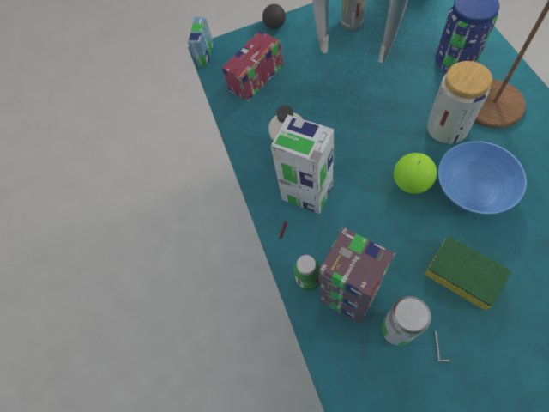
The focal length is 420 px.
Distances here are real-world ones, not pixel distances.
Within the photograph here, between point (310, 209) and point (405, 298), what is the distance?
0.899 feet

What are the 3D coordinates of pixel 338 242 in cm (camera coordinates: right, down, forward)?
(8.7, 5.0, 57.2)

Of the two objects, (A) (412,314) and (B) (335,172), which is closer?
(A) (412,314)

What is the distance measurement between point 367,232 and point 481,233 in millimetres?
203

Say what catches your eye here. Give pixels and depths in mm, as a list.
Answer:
- box [304,162]: 659 mm
- bowl [482,178]: 802 mm
- jar [466,31]: 811 mm

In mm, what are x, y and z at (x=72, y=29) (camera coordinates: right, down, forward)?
(-999, -872, 2075)

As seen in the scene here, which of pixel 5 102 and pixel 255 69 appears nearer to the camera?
pixel 255 69

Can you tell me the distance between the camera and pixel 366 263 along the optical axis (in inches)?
21.86

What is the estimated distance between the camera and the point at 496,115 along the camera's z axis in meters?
0.846

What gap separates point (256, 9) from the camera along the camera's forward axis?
198.8 cm

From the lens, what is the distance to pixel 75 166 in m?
1.715

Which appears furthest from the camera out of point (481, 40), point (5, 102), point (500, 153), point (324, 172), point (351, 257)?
point (5, 102)

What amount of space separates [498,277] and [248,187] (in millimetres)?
480

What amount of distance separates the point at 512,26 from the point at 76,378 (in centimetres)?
214.9

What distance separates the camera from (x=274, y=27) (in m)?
1.009

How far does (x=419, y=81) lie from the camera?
3.021 feet

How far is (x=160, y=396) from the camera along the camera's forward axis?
130.4cm

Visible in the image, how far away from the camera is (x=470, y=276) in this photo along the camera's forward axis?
2.282ft
